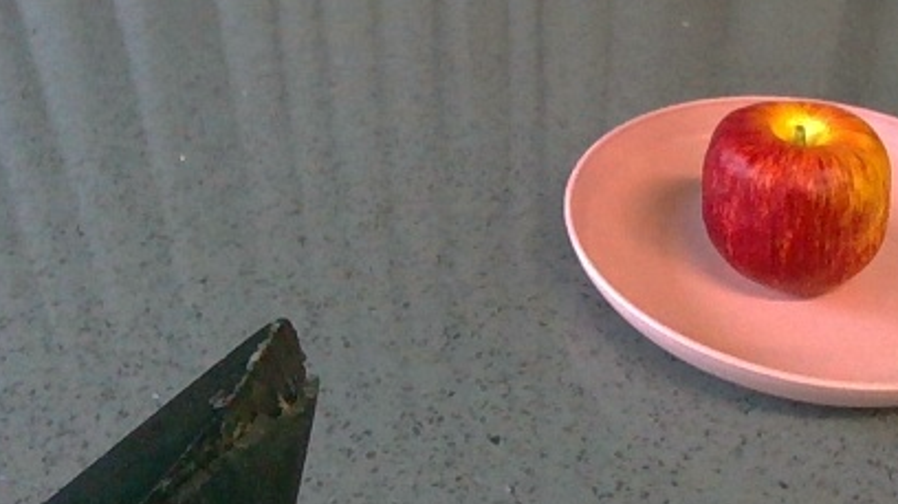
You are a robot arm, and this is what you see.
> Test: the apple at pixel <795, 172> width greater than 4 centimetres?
Yes.
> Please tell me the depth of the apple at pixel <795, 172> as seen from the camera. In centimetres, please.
30.2 centimetres.
